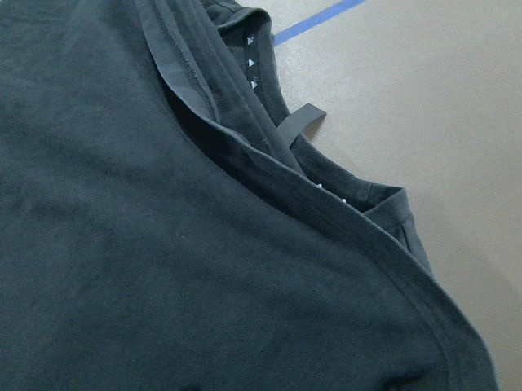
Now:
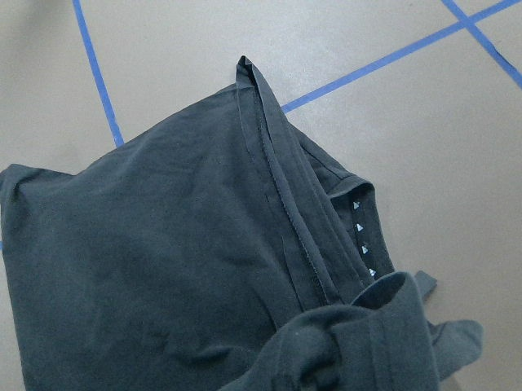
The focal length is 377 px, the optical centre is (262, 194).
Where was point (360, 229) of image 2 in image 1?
moved
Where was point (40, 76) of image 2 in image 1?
out of view
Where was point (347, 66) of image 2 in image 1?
[319, 1]
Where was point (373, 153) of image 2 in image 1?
[358, 113]
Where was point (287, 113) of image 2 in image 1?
hidden
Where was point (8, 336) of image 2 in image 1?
out of view
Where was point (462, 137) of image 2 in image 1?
[477, 86]
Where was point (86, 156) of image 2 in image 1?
out of view
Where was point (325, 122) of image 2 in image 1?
[292, 75]
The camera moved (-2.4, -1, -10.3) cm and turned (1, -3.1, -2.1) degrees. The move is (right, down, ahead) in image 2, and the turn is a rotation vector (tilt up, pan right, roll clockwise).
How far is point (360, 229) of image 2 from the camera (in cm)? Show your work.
Match in image 1: it moved, so can't triangulate
Depth: about 33.3 cm
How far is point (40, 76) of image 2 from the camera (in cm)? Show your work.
Match in image 1: out of view, so can't triangulate
Depth: about 48.7 cm
